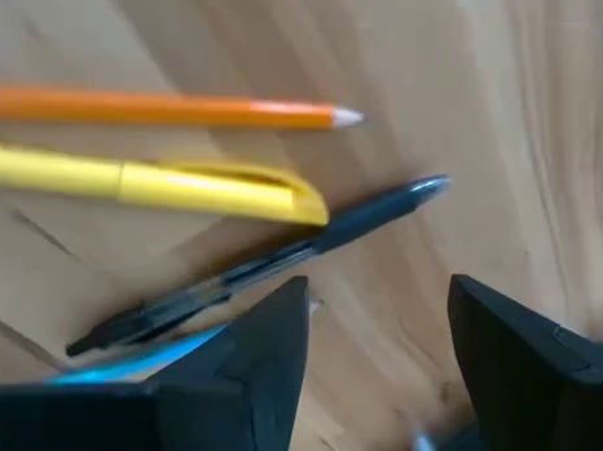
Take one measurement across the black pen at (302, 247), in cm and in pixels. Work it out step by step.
Physical size: about 14.7 cm
Edge pixels: (72, 355), (450, 179)
Size in the image = sqrt((450 - 72)^2 + (355 - 179)^2) = 417 px
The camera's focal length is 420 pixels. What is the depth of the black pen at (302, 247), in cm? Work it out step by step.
Distance from the camera = focal length * physical size / size in the image = 420 * 14.7 / 417 = 14.8 cm
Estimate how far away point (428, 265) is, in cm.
17.9
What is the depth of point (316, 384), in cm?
19.1
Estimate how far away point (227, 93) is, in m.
0.122
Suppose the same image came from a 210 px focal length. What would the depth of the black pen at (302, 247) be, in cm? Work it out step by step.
Distance from the camera = focal length * physical size / size in the image = 210 * 14.7 / 417 = 7.4 cm
